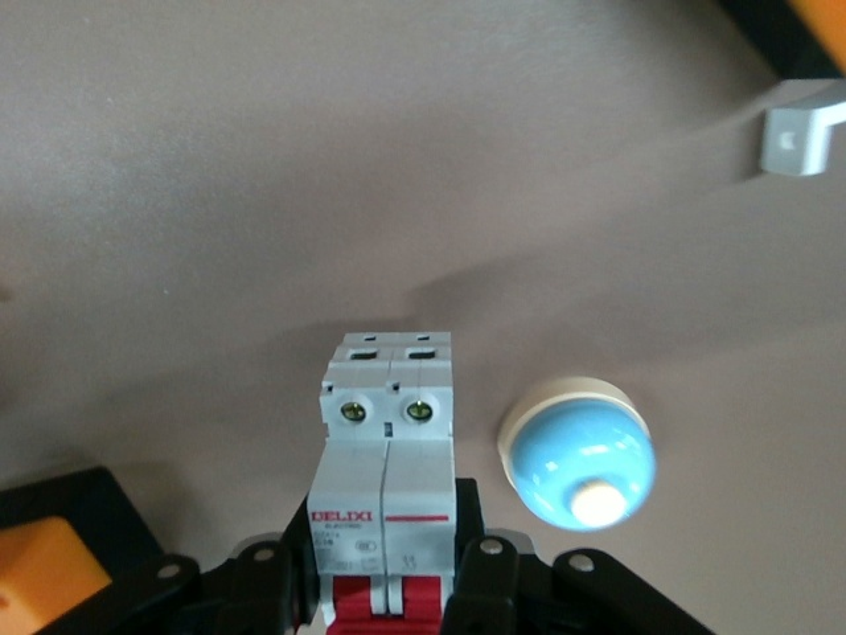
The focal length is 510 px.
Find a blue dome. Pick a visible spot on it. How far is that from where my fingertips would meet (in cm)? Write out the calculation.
Where the fingertips would meet: pixel (392, 506), depth ~ 16.4 cm
Blue dome: pixel (578, 457), depth ~ 19.8 cm
Ahead = object depth - fingertip depth = 19.8 - 16.4 = 3.4 cm
Right of the fingertips ~ 7.0 cm
Down from the fingertips ~ -0.7 cm
Straight-line distance = sqrt(ahead**2 + right**2 + down**2) = sqrt(3.4**2 + 7.0**2 + (-0.7)**2) = 7.8 cm
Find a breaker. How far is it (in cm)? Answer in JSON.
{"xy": [390, 423], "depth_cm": 14.2}
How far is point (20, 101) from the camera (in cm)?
17.5
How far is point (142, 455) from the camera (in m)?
0.237
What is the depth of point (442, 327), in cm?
21.2
